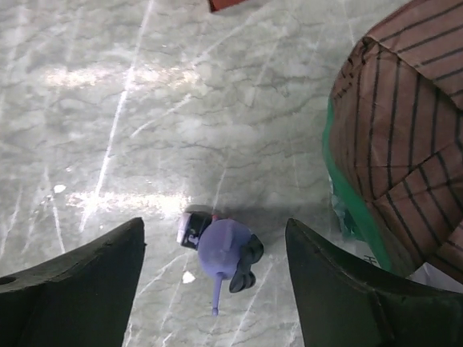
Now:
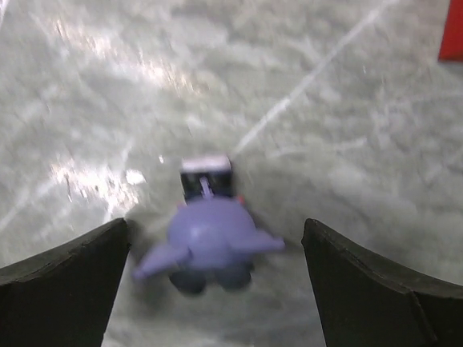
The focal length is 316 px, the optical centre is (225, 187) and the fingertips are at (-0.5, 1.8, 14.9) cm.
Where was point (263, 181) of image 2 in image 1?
[137, 155]
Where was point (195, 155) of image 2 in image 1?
[87, 157]
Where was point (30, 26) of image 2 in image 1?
out of view
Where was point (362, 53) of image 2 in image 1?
[157, 34]
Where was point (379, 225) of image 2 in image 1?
[230, 151]
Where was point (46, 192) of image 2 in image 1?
[14, 220]
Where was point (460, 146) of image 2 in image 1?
[261, 66]
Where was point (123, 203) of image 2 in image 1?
[61, 207]
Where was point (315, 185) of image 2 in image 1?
[171, 142]
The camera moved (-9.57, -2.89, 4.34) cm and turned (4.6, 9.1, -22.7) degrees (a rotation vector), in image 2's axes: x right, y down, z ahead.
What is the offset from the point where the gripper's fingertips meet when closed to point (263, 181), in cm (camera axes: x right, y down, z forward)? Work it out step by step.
In image 1: (137, 155)
Lens distortion: small
Without the rotation = (137, 155) rotated by (-4.6, -9.1, 22.7) degrees = (98, 136)
Disparity in x = 98 - 263 = -165 px
Pixels from centre = 98 - 225 = -127 px
Depth = (focal length * move right - pixels from centre * move ahead) / disparity = (316 * (-9.57) - (-127) * 4.34) / (-165) = (-3024.12 - (-551.18)) / (-165) = -2472.94 / (-165) = 15.0 cm
Right of the camera = (x - centre x) * depth / focal length = (263 - 225) * 15.0 / 316 = 1.8 cm
Down from the camera = (y - centre y) * depth / focal length = (181 - 187) * 15.0 / 316 = -0.3 cm
From the fingertips = (right, down, depth) - fingertips = (1.8, -0.3, 15.0) - (-0.5, 1.8, 14.9) = (2.3, -2.1, 0.1) cm
Between the fingers? no
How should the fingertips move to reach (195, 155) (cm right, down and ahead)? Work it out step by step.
In image 1: (87, 157)
Lens distortion: small
Without the rotation = (87, 157) rotated by (-4.6, -9.1, 22.7) degrees = (45, 116)
Disparity in x = 45 - 195 = -150 px
Pixels from centre = 45 - 225 = -180 px
Depth = (focal length * move right - pixels from centre * move ahead) / disparity = (316 * (-9.57) - (-180) * 4.34) / (-150) = (-3024.12 - (-781.2)) / (-150) = -2242.92 / (-150) = 15.0 cm
Right of the camera = (x - centre x) * depth / focal length = (195 - 225) * 15.0 / 316 = -1.4 cm
Down from the camera = (y - centre y) * depth / focal length = (155 - 187) * 15.0 / 316 = -1.5 cm
From the fingertips = (right, down, depth) - fingertips = (-1.4, -1.5, 15.0) - (-0.5, 1.8, 14.9) = (-0.9, -3.3, 0.1) cm
Between the fingers? no
